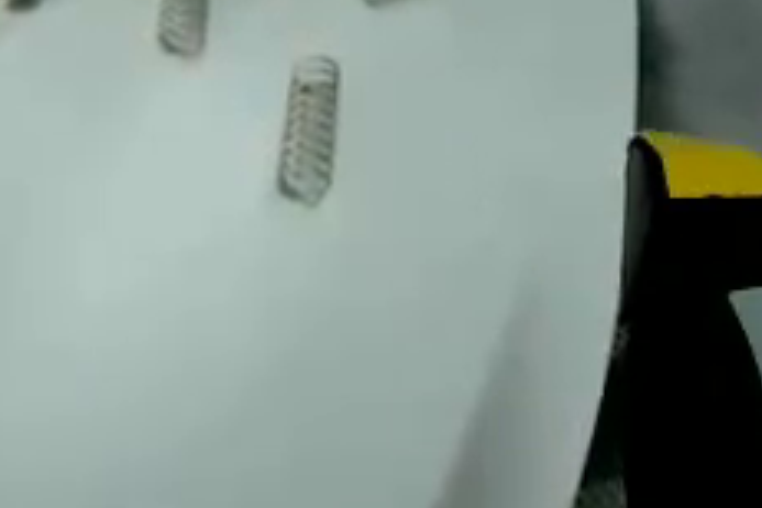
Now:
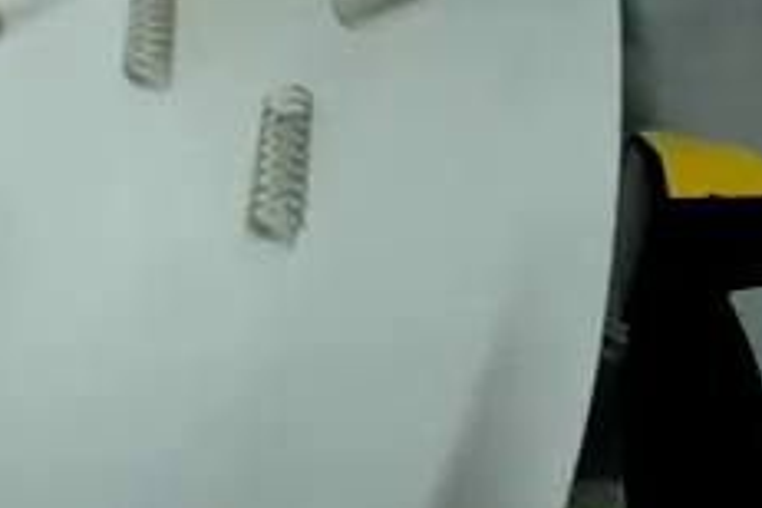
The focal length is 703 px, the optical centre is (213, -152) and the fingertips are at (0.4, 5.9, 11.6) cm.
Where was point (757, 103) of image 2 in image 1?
out of view
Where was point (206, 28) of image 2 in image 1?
[237, 2]
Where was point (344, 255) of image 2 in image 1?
[368, 221]
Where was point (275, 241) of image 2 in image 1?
[302, 205]
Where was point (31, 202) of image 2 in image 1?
[64, 164]
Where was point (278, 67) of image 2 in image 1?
[306, 40]
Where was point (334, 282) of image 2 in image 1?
[358, 246]
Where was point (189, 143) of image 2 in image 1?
[218, 112]
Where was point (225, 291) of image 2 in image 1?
[250, 260]
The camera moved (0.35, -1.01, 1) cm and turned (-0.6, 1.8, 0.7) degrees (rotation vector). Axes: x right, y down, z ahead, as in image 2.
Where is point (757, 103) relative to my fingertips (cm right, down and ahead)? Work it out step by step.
Same point in image 1: out of view, so can't triangulate
Estimated depth ≈ 22.1 cm
Right of the camera ≈ 23.6 cm
Down from the camera ≈ 11.1 cm
Offset = (right, down, depth) − fingertips = (23.6, 11.1, 22.1) − (0.4, 5.9, 11.6) = (23.2, 5.2, 10.5) cm
If I closed now, would that point be between the fingertips? no
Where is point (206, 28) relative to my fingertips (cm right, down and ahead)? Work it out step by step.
Same point in image 1: (237, 2)
Lens distortion: small
Corrected for the turn = (237, 2) rotated by (0.6, -1.8, -0.7) degrees = (217, -6)
Parallax in y = -6 − 28 = -34 px
Pixels from centre = -6 − (-152) = 146 px
Depth = (focal length × move down − pixels from centre × move ahead) / parallax = (703 × (-1.01) − 146 × 1) / (-34) = (-710.03 − 146) / (-34) = -856.03 / (-34) = 25.2 cm
Right of the camera ≈ -0.3 cm
Down from the camera ≈ 6.6 cm
Offset = (right, down, depth) − fingertips = (-0.3, 6.6, 25.2) − (0.4, 5.9, 11.6) = (-0.7, 0.7, 13.6) cm
If I closed now, would that point be between the fingertips? no
